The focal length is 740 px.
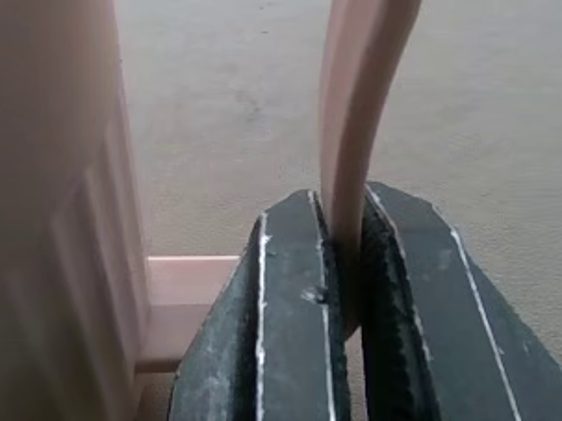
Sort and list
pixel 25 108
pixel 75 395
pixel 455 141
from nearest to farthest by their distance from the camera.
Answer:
pixel 25 108 < pixel 75 395 < pixel 455 141

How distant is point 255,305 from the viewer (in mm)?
72

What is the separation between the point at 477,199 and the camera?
129mm

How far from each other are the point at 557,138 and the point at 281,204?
2.93 inches

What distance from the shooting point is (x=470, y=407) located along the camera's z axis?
64mm

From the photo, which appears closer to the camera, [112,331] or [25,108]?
[25,108]

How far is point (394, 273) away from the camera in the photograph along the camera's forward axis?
0.076 metres

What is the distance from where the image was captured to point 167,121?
0.506 feet

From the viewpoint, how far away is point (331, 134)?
0.250ft

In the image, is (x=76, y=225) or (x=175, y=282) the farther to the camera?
(x=175, y=282)

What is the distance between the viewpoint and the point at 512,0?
16.7 centimetres

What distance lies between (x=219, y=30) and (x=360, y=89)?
111 mm

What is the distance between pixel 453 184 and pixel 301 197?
54mm

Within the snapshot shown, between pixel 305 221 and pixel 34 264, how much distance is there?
0.029m

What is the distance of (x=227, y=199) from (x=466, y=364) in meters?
0.078

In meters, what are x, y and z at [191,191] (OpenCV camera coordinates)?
(-0.017, -0.004, 0.140)

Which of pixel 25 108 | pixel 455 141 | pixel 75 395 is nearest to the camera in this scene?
pixel 25 108

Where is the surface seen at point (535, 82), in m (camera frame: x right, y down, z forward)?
(0.051, -0.026, 0.147)

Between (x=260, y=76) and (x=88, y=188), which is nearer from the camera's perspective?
(x=88, y=188)

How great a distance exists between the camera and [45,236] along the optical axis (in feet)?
0.245

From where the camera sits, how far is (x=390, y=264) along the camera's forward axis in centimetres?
7.7

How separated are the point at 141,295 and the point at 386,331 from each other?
42mm

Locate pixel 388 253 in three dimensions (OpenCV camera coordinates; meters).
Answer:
(0.011, 0.004, 0.078)
